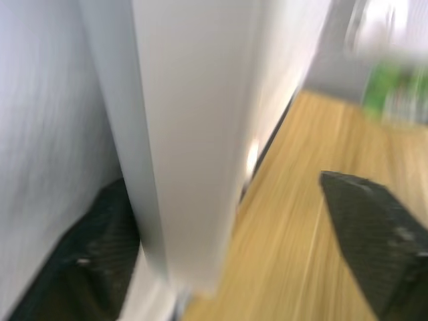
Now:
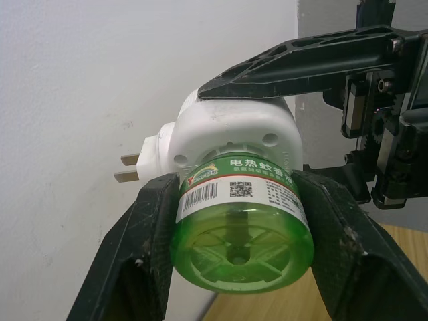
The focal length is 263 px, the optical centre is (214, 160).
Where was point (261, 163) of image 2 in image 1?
out of view
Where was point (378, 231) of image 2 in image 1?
on the gripper
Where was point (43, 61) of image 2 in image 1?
out of view
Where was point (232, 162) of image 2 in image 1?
out of view
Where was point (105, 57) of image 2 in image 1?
out of view
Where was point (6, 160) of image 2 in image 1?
out of view
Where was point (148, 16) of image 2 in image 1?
out of view
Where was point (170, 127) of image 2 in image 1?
out of view
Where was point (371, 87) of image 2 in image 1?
out of view
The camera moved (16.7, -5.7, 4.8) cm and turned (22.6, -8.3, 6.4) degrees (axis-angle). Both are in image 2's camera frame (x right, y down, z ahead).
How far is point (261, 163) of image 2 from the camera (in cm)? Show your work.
In image 1: out of view, so can't triangulate
Estimated depth ≈ 8.0 cm
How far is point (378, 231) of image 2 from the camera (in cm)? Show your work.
In image 1: it moves with the camera, so can't triangulate
Estimated depth ≈ 6.2 cm
